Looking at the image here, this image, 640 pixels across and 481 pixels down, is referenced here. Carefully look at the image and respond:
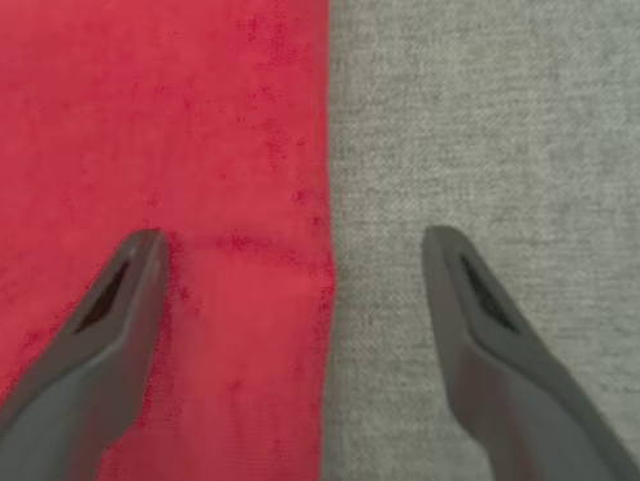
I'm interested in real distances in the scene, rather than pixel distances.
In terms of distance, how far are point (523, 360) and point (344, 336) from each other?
37 mm

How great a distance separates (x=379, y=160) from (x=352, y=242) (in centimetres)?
1.7

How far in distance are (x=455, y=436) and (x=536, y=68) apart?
0.225 feet

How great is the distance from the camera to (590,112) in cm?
12.0

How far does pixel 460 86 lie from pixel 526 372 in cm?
6.1

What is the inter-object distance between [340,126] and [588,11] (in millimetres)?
53

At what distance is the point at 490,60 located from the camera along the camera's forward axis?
124 millimetres

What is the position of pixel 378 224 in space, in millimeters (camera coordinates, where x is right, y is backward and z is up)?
(10, -118, 3)

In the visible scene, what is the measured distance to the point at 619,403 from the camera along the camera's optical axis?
0.355 feet

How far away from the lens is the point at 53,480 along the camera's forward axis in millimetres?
67

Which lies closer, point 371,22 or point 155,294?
point 155,294

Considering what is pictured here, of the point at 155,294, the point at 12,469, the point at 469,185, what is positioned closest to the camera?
the point at 12,469

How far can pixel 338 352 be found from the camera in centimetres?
11.3

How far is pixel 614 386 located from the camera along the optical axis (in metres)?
0.109

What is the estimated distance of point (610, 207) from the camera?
0.116m

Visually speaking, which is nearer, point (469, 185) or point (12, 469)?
point (12, 469)

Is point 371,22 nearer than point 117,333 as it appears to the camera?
No

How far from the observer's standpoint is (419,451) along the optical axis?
10.9cm

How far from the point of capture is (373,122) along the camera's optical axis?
0.402 ft

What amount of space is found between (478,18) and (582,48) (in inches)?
0.79

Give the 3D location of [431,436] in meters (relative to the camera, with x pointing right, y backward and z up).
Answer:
(0.018, -0.109, -0.032)

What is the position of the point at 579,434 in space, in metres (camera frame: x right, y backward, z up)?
(0.029, -0.075, -0.021)

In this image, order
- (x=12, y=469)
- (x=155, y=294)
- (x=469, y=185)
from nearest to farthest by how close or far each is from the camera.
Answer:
(x=12, y=469), (x=155, y=294), (x=469, y=185)
